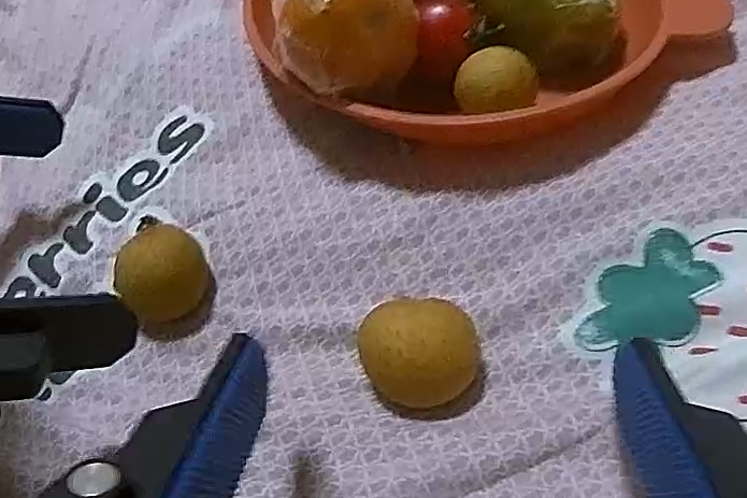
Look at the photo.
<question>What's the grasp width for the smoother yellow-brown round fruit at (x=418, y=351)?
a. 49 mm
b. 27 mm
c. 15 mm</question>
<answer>b.</answer>
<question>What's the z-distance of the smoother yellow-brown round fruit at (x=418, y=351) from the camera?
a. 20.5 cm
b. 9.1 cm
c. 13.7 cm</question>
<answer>c.</answer>
